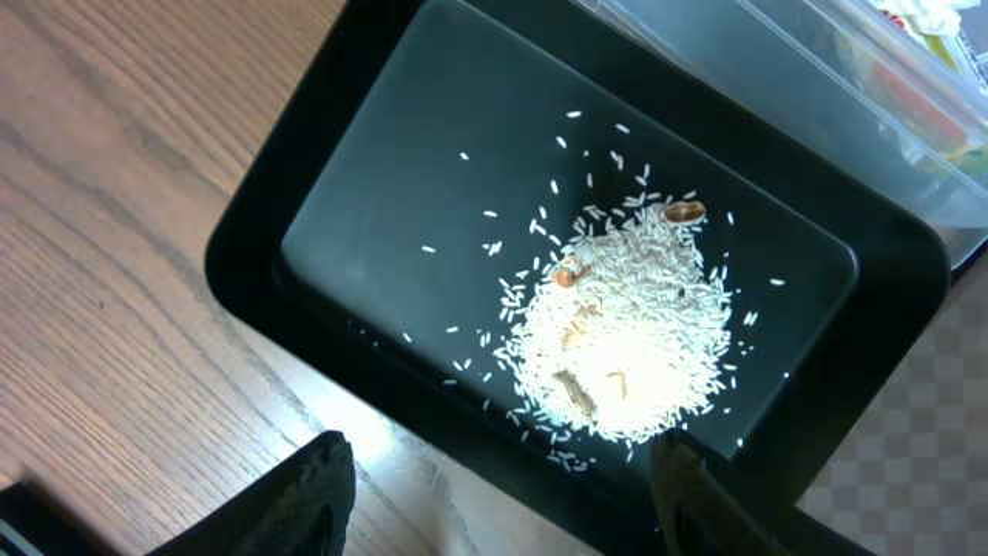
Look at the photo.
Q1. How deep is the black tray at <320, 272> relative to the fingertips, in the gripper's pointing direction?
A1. Roughly 6.2 inches ahead of the tips.

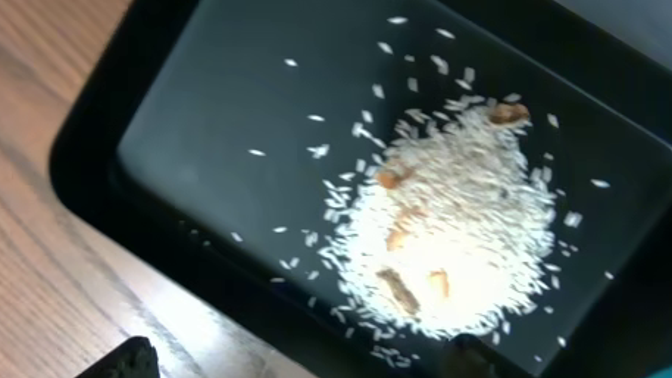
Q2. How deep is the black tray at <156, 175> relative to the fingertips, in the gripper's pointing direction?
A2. Roughly 6.4 inches ahead of the tips.

